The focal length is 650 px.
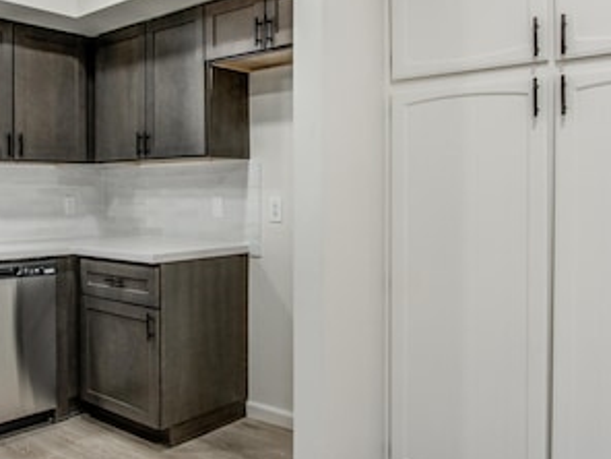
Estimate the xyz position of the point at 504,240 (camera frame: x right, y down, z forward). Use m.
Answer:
(0.67, 0.03, 2.34)

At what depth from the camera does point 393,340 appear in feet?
8.59

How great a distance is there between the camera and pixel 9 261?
301 centimetres

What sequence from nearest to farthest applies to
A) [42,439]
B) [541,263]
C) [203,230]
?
1. [541,263]
2. [42,439]
3. [203,230]

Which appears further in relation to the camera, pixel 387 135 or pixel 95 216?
pixel 95 216

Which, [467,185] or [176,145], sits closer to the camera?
[467,185]

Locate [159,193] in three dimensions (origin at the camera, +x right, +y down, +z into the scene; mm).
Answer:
(-877, -218, 3801)

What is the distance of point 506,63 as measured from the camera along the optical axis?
2.28m

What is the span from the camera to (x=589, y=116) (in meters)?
2.16

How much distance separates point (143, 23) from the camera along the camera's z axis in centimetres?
336

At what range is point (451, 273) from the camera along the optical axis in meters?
2.46

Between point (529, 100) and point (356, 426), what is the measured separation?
1316 millimetres

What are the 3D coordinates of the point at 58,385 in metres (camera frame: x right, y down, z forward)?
(-1.27, 0.79, 3.26)

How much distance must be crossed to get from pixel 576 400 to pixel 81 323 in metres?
2.31

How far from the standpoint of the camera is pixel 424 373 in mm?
2557

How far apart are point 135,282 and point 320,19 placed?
154cm

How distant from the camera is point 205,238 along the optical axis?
11.8ft

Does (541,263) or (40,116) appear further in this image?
(40,116)

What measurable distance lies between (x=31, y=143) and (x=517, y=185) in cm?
248

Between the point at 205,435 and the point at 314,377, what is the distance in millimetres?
1146

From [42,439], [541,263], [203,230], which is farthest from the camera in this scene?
[203,230]

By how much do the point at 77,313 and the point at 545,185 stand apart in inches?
92.2

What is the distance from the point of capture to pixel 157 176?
3800 mm
